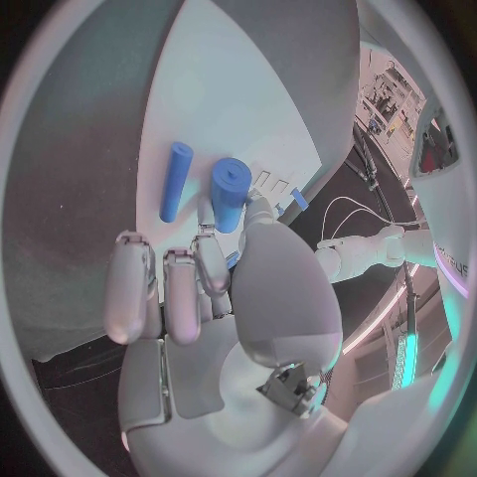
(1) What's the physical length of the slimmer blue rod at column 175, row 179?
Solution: 49 mm
